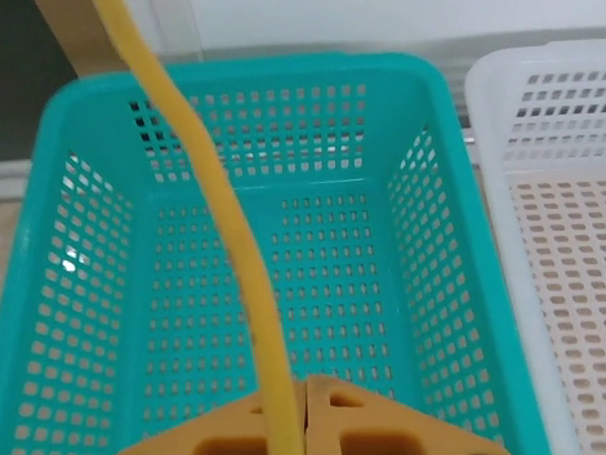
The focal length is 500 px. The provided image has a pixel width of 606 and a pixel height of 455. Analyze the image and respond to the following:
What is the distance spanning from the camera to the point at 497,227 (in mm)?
276

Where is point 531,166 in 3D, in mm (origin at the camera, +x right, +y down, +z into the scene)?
(183, -49, 401)

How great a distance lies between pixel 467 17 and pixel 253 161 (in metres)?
0.205

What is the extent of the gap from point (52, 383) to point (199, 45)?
11.20 inches

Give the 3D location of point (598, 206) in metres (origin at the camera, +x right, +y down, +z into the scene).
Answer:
(0.230, -0.016, 0.389)

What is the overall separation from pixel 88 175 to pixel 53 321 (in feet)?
0.343

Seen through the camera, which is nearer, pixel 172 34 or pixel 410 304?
pixel 410 304

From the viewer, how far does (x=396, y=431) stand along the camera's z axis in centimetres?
7.1

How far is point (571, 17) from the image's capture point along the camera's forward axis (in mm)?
392

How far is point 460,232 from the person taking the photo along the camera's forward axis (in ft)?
0.923

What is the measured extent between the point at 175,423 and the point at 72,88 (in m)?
0.231

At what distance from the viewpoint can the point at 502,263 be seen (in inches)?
10.56

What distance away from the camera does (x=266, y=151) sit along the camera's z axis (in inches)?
15.16

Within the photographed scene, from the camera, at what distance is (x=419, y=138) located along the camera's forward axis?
1.114ft

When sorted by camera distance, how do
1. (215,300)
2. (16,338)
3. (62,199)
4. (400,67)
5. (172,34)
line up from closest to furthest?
(16,338) → (62,199) → (400,67) → (215,300) → (172,34)

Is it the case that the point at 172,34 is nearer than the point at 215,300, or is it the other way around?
the point at 215,300

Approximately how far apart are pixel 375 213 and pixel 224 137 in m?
0.129

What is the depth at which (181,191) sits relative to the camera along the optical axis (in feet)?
1.330

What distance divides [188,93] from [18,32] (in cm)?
151.5

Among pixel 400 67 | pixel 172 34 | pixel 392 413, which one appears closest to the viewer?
pixel 392 413

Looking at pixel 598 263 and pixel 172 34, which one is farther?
pixel 172 34

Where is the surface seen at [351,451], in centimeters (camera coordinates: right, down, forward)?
(0.7, 3.2, 7.2)

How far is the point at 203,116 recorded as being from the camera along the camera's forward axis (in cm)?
35.9
